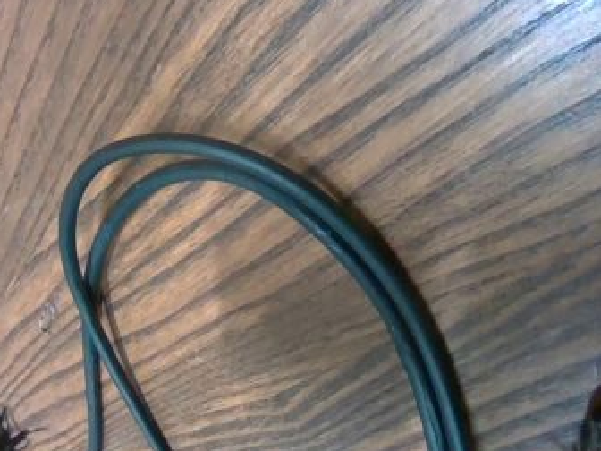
The distance between the lens and the spot at (x=419, y=289) is 105 mm.
Looking through the camera, the spot at (x=210, y=93) is about 117 mm away.
Subtracting the depth of the spot at (x=172, y=36) from that of the spot at (x=124, y=181) gives 26 mm.
The picture puts the spot at (x=476, y=110) at a depth of 88 mm.
